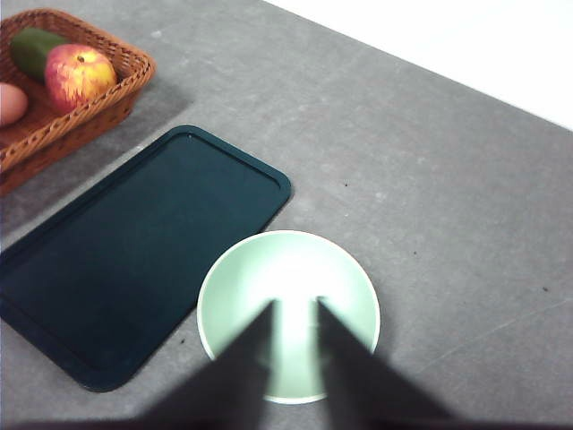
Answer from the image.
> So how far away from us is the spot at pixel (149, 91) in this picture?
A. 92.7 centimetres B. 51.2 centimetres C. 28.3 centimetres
B
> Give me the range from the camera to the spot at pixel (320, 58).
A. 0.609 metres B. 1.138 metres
A
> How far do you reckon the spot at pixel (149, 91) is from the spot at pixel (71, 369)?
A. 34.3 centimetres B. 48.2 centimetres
A
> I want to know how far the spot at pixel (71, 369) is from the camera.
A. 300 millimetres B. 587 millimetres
A
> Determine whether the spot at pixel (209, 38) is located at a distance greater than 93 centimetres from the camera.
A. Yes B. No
B
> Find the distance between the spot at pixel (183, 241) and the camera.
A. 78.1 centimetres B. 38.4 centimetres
B
